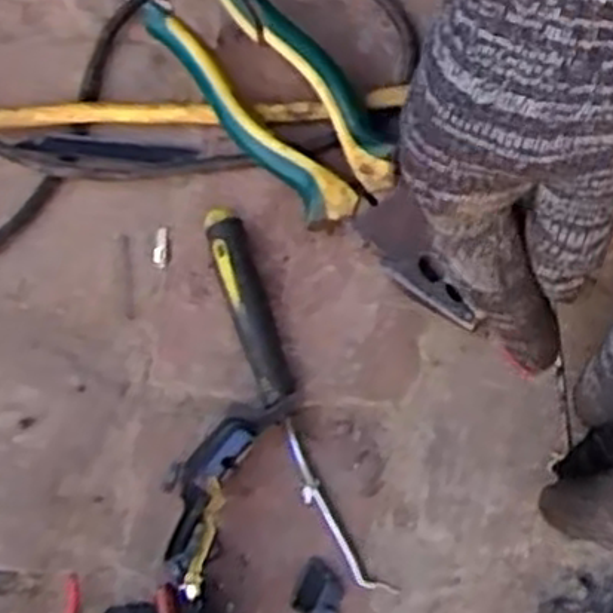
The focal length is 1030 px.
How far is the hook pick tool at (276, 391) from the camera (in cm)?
40.2
